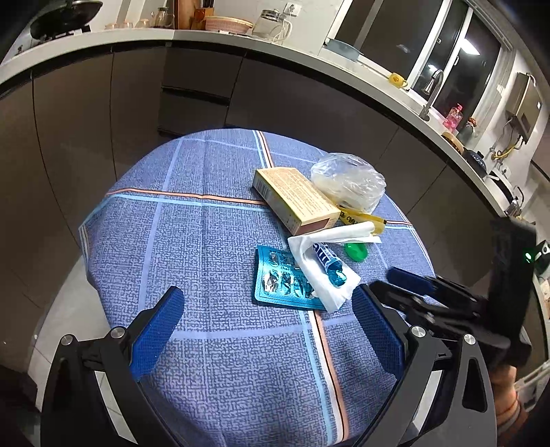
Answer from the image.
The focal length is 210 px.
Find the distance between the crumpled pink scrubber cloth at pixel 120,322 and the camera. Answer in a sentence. I don't see any crumpled pink scrubber cloth in this image.
